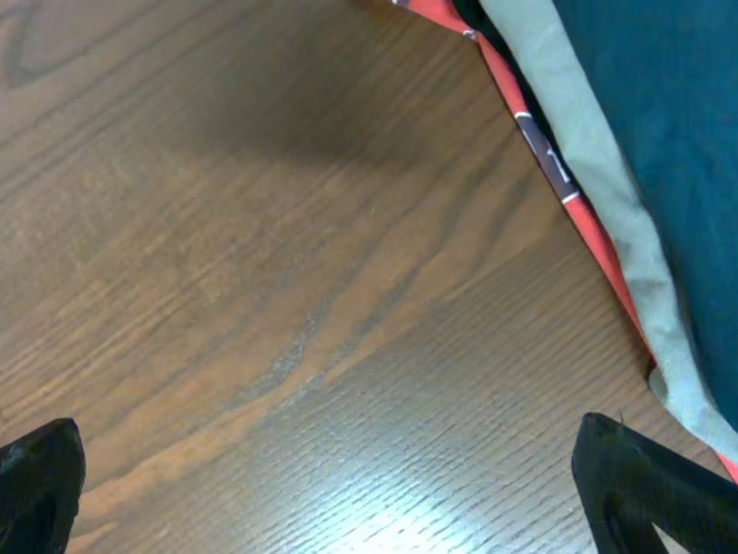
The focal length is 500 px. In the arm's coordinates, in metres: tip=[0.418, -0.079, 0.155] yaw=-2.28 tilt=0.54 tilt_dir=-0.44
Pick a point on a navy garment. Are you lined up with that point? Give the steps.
Navy garment: pixel (703, 66)
Spot straight below the gripper: (376, 373)
Gap right in the picture ≈ 0.129 m
Gap up in the picture ≈ 0.124 m
Picture right, in the arm's axes = (cos(yaw), sin(yaw)) = (cos(-2.28), sin(-2.28)) = (-0.651, -0.759)
Picture up, in the arm's axes = (-sin(yaw), cos(yaw)) = (0.759, -0.651)
Move = gap right × picture right + gap up × picture up = 0.129 × (-0.651, -0.759) + 0.124 × (0.759, -0.651) = (0.010, -0.179) m
Target = tip + move = (0.418, -0.079) + (0.010, -0.179) = (0.428, -0.258) m
Distance to move = √(0.010² + (-0.179)²) = 0.179 m
Lined up (within 0.02 m)? 0.179 ≥ 0.02, so no
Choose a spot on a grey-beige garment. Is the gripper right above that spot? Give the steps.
Grey-beige garment: pixel (563, 97)
Spot straight below the gripper: (376, 373)
Gap right in the picture ≈ 0.082 m
Gap up in the picture ≈ 0.121 m
Picture right, in the arm's axes = (cos(yaw), sin(yaw)) = (cos(-2.28), sin(-2.28)) = (-0.651, -0.759)
Picture up, in the arm's axes = (-sin(yaw), cos(yaw)) = (0.759, -0.651)
Move = gap right × picture right + gap up × picture up = 0.082 × (-0.651, -0.759) + 0.121 × (0.759, -0.651) = (0.038, -0.141) m
Target = tip + move = (0.418, -0.079) + (0.038, -0.141) = (0.456, -0.220) m
Distance to move = √(0.038² + (-0.141)²) = 0.146 m
Lined up (within 0.02 m)? 0.146 ≥ 0.02, so no
